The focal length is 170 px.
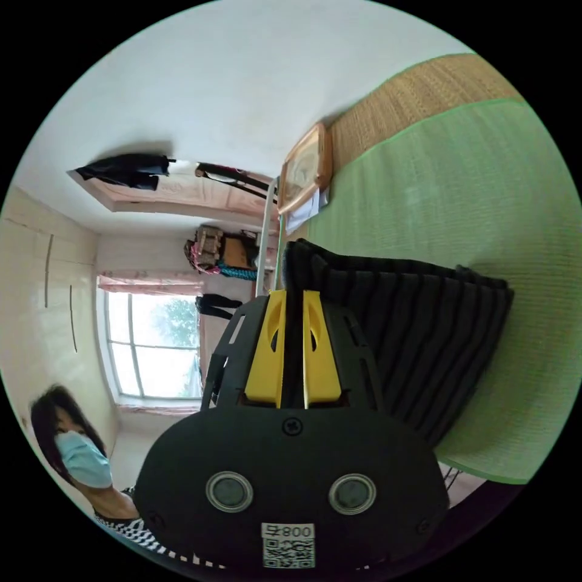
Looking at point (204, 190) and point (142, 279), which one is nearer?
point (204, 190)

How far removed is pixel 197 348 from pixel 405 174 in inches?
130.19

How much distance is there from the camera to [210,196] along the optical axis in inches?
50.33

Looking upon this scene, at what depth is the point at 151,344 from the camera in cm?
236.1

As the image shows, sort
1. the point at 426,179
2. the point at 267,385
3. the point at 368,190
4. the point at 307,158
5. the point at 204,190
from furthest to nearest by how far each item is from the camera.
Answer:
the point at 204,190 → the point at 307,158 → the point at 368,190 → the point at 426,179 → the point at 267,385

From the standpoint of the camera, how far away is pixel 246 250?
7.274 ft

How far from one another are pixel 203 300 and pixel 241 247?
1090mm

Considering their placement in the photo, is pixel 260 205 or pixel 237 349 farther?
pixel 260 205

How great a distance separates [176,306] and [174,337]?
22.60 inches

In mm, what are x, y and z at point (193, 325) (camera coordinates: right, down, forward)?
(-1766, 529, 2677)

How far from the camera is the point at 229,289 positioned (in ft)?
9.17

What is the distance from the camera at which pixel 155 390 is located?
239.1cm

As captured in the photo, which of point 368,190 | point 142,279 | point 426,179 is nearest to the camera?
point 426,179

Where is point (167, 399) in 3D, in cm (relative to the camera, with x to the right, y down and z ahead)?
(-254.5, 209.4, 246.2)

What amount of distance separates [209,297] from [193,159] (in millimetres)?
2202

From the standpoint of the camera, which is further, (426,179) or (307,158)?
(307,158)

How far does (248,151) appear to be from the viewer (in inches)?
25.92

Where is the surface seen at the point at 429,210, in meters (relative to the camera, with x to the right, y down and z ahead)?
(0.238, -0.149, 0.220)

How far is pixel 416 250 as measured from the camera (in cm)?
25.0

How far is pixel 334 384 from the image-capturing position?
0.06m

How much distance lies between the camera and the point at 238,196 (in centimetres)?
129.6

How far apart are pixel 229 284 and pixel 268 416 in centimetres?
295.9

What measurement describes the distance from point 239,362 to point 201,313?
2.89 m
